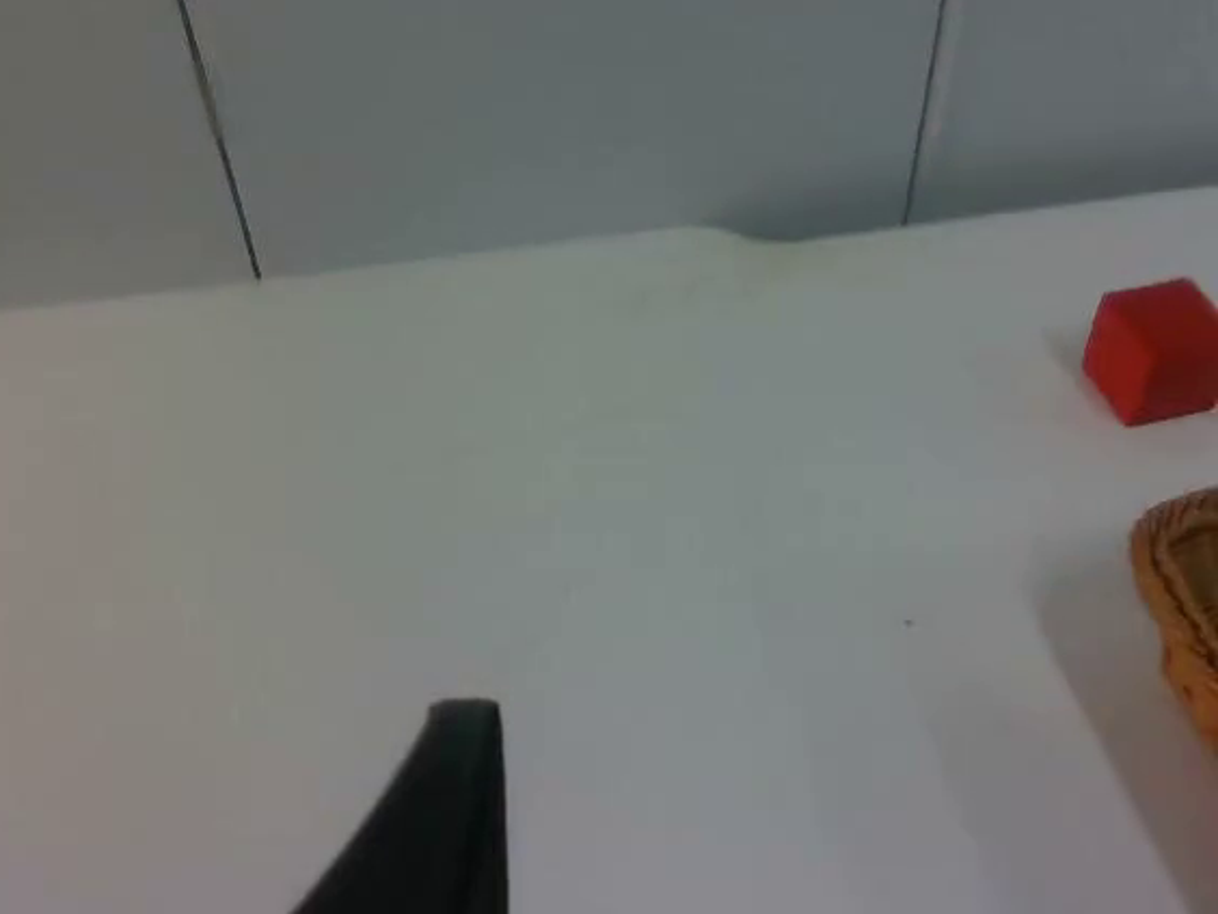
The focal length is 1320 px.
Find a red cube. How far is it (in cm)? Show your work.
Location: (1154, 351)
Opposite edges: (1149, 286), (1149, 422)
Span in pixels = 422 − 286 = 136 px
True span ≈ 6.8 cm
Distance = focal length × true span / span in pixels = 1320 × 6.8 / 136 = 66.0 cm
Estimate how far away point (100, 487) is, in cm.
67.7
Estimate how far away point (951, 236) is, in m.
0.786
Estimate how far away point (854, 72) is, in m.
0.752
